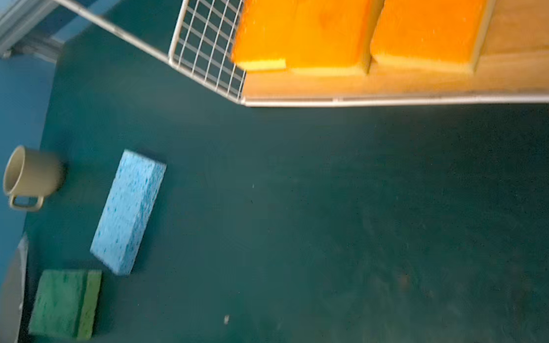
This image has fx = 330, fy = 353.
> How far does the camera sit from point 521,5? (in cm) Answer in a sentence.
Point 521,5 lies at roughly 18.3 centimeters from the camera.
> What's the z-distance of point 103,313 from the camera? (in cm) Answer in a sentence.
Point 103,313 appears at a camera distance of 43.4 centimeters.
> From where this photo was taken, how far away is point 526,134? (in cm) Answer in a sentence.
The z-distance from the camera to point 526,134 is 17.5 centimeters.
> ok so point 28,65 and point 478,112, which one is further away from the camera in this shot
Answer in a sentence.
Between point 28,65 and point 478,112, the more distant from the lens is point 28,65.
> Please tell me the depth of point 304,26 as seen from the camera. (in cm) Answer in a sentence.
The estimated depth of point 304,26 from the camera is 27.4 centimeters.
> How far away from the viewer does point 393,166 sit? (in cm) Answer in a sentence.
The camera is separated from point 393,166 by 22.9 centimeters.
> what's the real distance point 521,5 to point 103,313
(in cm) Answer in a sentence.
Measured point to point, point 521,5 and point 103,313 are 49.6 centimeters apart.
